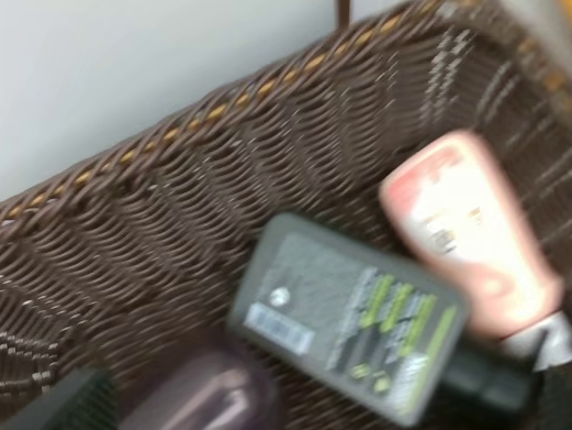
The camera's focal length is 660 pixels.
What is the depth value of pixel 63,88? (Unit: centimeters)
35.0 centimeters
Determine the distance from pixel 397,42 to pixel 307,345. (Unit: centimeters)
14.0 centimeters
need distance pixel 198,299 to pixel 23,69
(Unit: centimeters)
14.3 centimeters
